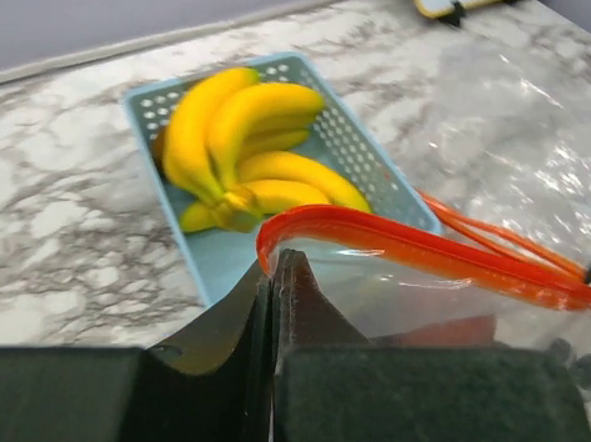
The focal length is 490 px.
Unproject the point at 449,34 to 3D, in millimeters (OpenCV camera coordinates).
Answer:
(242, -294, 753)

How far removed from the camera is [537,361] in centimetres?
3.4

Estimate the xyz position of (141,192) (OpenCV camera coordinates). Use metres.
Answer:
(-0.167, -0.031, 0.535)

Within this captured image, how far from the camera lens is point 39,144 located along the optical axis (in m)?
0.574

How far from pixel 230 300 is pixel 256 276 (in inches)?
0.67

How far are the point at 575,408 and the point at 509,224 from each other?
534 mm

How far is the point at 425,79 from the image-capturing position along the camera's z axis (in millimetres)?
679

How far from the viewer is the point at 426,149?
592 millimetres

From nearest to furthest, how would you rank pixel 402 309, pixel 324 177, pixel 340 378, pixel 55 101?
pixel 340 378 < pixel 402 309 < pixel 324 177 < pixel 55 101

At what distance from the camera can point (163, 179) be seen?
1.668 ft

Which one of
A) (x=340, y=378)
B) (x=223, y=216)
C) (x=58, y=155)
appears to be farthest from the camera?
(x=58, y=155)

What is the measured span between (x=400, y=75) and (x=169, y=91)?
1.090 feet

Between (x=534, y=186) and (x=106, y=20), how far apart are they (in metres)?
0.610

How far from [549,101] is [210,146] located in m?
0.487

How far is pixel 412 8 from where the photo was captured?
0.799 metres

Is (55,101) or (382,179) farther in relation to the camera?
(55,101)

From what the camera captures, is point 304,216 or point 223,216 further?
point 223,216

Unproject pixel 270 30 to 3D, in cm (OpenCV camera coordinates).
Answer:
(-3.8, -29.2, 74.0)

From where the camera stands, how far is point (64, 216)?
0.511m

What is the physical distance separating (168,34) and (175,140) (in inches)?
14.56

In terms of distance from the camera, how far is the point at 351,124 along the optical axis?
19.54 inches

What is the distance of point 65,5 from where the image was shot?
64.1 centimetres

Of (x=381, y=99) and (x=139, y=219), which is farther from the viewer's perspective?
(x=381, y=99)
